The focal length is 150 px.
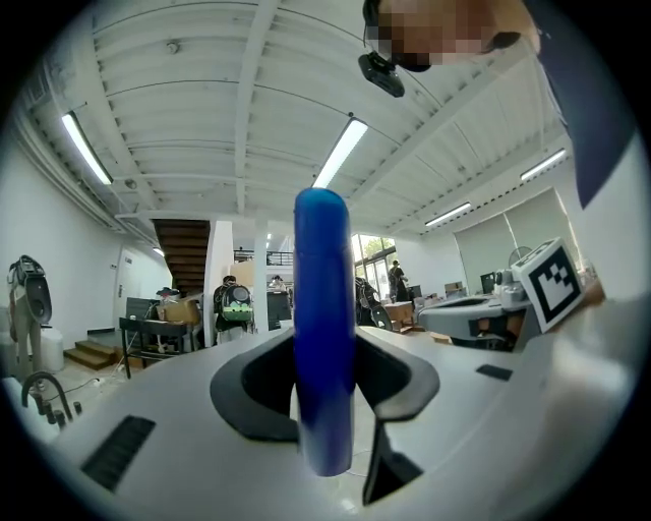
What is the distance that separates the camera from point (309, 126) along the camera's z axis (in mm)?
1317

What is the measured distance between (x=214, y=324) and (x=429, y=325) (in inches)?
116.52

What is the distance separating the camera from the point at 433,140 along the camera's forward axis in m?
1.430

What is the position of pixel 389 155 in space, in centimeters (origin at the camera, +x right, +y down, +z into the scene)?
(85.5, -134.2, 172.6)

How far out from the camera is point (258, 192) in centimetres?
225.9

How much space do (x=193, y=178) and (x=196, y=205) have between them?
55.9cm

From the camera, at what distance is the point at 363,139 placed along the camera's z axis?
150.7 centimetres

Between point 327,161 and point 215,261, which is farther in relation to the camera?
point 215,261

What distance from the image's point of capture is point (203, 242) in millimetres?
2732

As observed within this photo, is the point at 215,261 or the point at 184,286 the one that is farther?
the point at 184,286

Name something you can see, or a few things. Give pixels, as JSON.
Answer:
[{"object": "bottle", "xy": [322, 336]}]

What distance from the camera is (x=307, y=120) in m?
1.247

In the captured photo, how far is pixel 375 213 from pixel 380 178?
134.4cm

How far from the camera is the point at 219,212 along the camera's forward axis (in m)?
2.230

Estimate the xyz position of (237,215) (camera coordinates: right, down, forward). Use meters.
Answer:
(-1.486, -0.708, 2.380)

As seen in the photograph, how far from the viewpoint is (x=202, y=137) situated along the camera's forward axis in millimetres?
1151

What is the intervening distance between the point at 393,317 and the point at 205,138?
4.448 m

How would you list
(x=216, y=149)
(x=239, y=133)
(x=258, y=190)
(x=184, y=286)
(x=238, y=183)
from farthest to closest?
(x=184, y=286) → (x=258, y=190) → (x=238, y=183) → (x=216, y=149) → (x=239, y=133)
